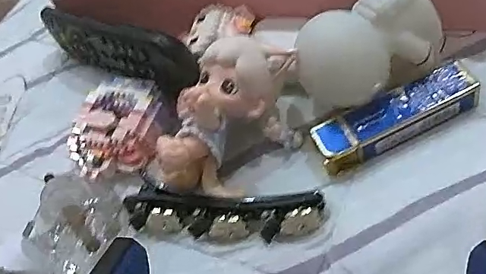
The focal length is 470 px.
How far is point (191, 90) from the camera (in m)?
0.207
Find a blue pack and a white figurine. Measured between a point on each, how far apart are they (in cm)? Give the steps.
Blue pack: pixel (394, 114), depth ≈ 20.3 cm
White figurine: pixel (367, 46), depth ≈ 19.9 cm
Offset across the image ≈ 3.2 cm
Depth offset = 20.3 − 19.9 = 0.4 cm
Straight-line distance = √(offset across the image² + depth offset²) = √(3.2² + 0.4²) = 3.2 cm
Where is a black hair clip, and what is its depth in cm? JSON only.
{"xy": [227, 214], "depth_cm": 19.1}
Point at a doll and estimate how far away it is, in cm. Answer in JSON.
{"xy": [223, 103], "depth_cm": 20.0}
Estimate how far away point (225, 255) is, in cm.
18.7
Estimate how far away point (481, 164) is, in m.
0.191
